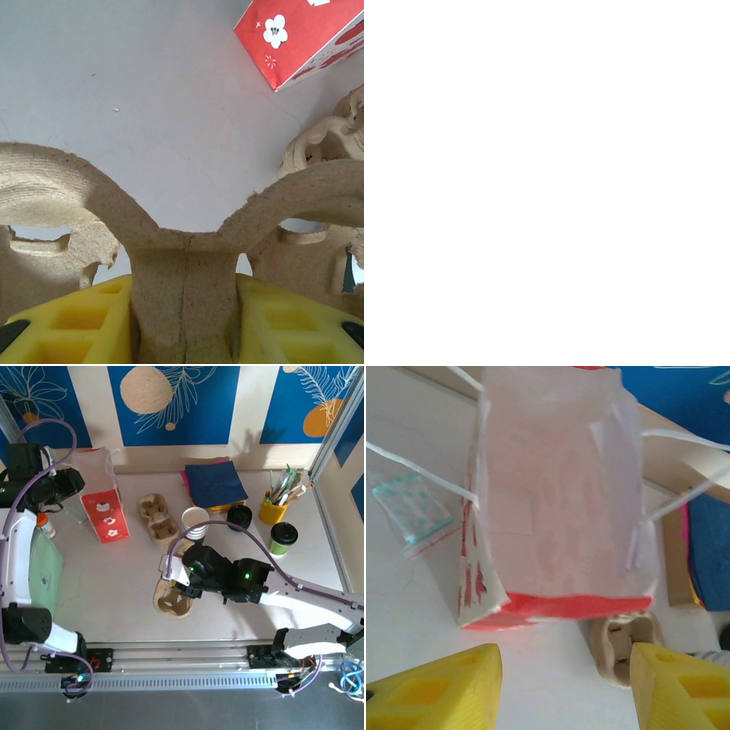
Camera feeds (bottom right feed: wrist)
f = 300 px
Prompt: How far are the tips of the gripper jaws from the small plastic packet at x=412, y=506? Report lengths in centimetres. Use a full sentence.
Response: The straight-line distance between the gripper tips and the small plastic packet at x=412, y=506 is 38.3 centimetres.

